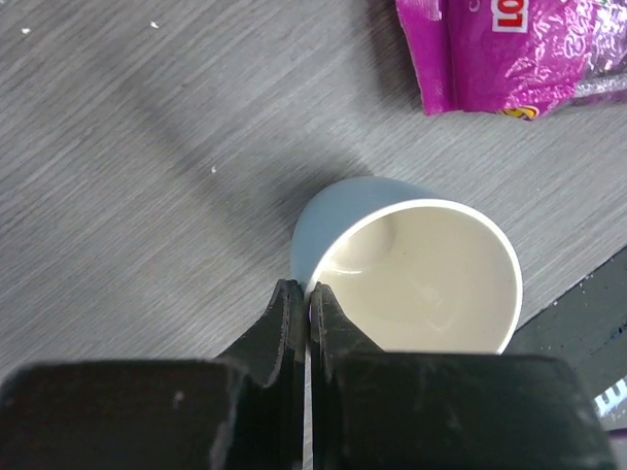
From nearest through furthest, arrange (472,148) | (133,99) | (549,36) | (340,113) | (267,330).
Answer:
(267,330), (549,36), (133,99), (340,113), (472,148)

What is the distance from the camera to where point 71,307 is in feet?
0.72

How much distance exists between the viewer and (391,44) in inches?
8.53

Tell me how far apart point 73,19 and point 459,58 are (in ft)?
0.58

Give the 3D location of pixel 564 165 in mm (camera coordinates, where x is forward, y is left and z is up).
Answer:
(259, -163, 45)

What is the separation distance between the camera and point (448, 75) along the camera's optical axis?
0.19 m

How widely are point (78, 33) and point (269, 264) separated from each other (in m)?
0.15

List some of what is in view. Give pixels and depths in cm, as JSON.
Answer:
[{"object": "light-blue ceramic mug", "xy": [417, 269], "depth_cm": 20.3}]

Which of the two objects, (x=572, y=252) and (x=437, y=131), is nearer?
(x=437, y=131)

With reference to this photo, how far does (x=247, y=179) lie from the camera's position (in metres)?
0.22

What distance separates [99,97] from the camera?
0.642ft

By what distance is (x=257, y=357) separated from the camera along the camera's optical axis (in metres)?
0.08

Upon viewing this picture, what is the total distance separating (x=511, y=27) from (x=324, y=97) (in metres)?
0.09

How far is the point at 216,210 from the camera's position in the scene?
222mm

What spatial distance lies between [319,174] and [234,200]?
0.163ft

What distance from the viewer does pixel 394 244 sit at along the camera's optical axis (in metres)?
0.22

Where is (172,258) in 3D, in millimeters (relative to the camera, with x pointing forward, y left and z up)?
(225, 78, -13)

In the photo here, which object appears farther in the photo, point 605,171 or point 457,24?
point 605,171
